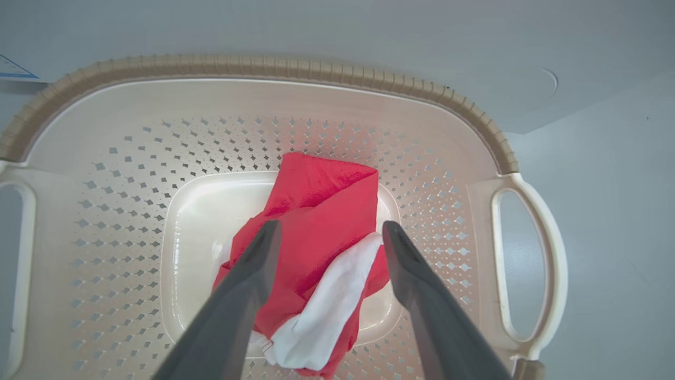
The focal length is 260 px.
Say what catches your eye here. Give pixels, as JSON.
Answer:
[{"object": "red garment", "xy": [316, 211]}, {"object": "basket", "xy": [263, 66]}]

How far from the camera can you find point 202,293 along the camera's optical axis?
0.21 m

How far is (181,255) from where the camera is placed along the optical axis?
8.43 inches

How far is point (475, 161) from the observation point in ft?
0.48

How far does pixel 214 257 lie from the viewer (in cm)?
22.0

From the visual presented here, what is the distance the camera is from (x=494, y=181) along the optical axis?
0.14 metres

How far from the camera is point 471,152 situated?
0.476ft

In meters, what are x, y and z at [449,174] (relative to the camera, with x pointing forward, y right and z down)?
(0.164, 0.072, -0.017)

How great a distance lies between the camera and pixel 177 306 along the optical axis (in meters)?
0.21

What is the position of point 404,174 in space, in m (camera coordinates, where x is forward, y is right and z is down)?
(0.193, 0.051, -0.020)

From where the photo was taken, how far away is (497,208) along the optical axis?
0.14m
